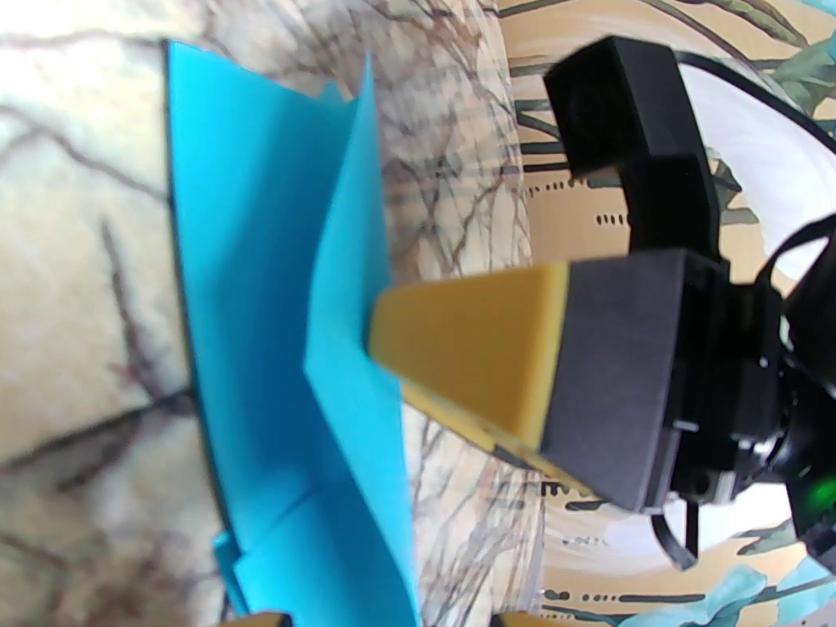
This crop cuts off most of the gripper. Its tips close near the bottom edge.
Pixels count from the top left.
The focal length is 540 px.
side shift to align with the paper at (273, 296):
19 millimeters to the left
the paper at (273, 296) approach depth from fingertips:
51 millimeters
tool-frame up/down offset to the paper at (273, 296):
44 millimeters up
